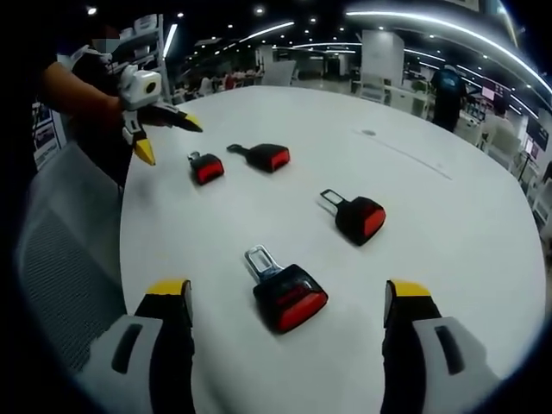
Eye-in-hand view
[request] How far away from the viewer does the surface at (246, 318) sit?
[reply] 5.3 in.
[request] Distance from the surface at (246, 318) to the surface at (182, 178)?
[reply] 11.2 in.
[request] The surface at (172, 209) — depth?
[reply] 9.9 in.
